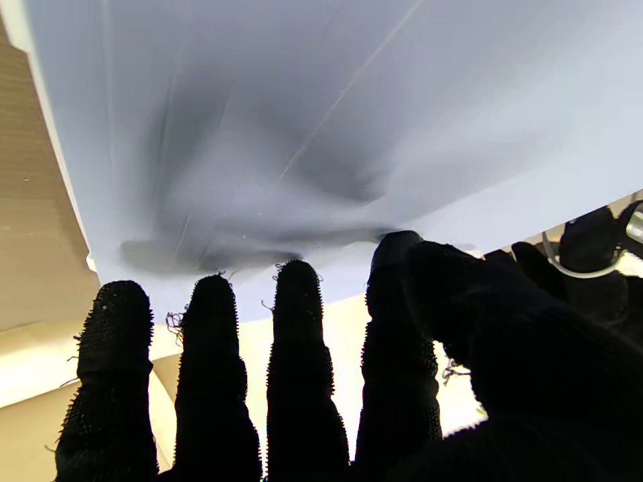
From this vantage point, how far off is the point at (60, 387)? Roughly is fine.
roughly 394 mm

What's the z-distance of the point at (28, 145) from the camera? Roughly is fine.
roughly 109 mm

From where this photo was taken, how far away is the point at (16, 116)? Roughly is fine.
roughly 97 mm

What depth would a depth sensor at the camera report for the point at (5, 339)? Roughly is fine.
roughly 375 mm

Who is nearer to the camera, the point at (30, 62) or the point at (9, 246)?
the point at (30, 62)

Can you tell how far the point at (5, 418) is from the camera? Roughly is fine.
roughly 366 mm

